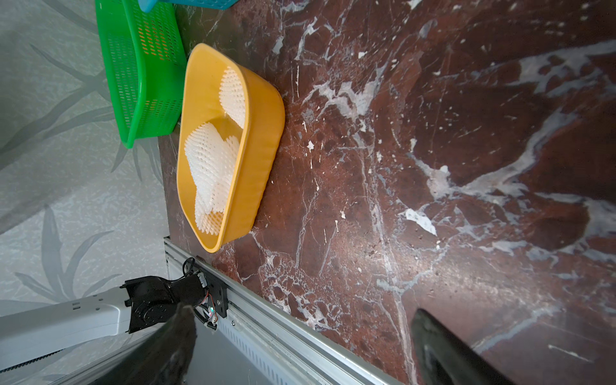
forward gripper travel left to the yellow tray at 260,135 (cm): 17.8
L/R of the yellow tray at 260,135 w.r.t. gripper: left
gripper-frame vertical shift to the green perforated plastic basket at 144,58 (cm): up 11.5
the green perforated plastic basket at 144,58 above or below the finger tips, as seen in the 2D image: above
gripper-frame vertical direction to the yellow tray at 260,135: up
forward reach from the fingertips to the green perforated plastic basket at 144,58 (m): 0.343
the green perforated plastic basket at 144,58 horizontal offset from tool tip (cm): left 25.9
